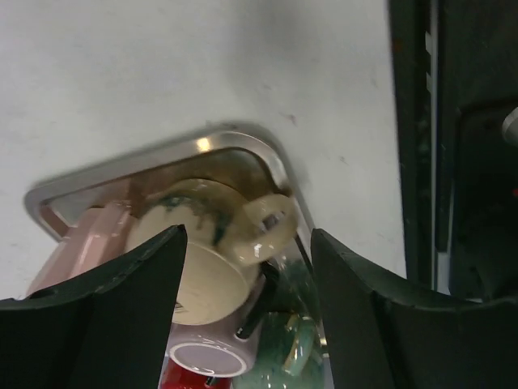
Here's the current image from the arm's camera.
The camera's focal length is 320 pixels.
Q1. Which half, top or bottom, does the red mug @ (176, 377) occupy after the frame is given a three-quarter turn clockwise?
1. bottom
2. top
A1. 1

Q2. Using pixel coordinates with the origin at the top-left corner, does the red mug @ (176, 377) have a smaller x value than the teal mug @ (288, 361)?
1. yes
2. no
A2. 1

